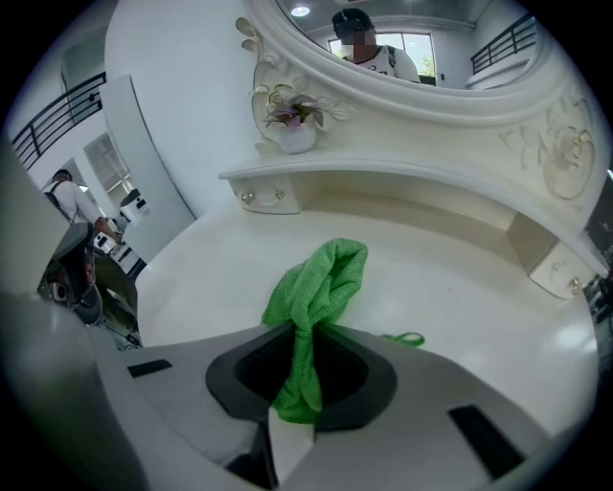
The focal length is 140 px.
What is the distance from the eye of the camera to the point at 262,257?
190 mm

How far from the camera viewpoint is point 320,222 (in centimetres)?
21.9

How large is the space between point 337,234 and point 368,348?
148 millimetres

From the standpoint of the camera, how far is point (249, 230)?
0.24m

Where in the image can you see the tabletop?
(479, 298)

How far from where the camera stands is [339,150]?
0.622 ft

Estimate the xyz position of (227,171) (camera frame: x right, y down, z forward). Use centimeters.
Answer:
(-15.7, -15.1, 24.3)

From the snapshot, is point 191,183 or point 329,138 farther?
point 191,183

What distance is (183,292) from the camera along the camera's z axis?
17.1 cm

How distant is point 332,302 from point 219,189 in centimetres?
71.1

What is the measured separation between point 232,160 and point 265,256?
0.44m

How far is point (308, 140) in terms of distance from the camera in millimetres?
188

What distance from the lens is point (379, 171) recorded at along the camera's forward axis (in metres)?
0.13

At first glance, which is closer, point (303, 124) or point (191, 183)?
point (303, 124)

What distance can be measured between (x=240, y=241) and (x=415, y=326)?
0.25 m

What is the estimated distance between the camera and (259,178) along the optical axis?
0.712 ft

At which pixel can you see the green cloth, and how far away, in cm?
(316, 298), 10.6 cm

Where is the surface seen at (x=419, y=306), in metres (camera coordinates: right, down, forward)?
(0.102, 0.053, 0.108)

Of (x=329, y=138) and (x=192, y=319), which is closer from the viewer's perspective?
(x=192, y=319)

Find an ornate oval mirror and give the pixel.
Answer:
[421,58]

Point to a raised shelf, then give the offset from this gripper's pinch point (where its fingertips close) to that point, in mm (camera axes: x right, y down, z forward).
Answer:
[383,187], offset (145, -163, 128)
